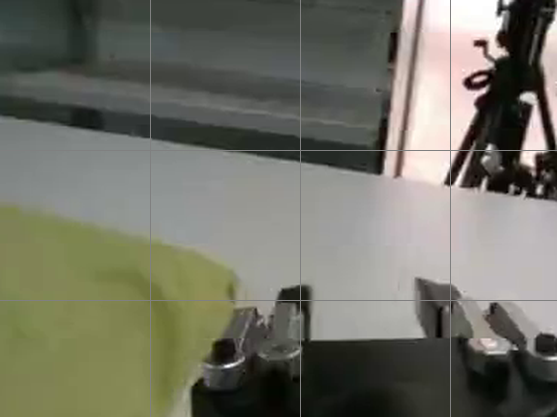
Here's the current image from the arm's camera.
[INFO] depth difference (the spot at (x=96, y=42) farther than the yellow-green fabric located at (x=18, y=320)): 1.23 metres
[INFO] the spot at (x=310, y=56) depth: 1.30 metres
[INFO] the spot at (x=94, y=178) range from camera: 0.48 metres
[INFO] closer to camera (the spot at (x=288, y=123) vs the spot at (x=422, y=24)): the spot at (x=288, y=123)
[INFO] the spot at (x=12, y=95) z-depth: 1.21 metres
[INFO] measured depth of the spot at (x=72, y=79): 1.25 metres
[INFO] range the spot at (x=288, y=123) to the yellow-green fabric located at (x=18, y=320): 0.80 metres
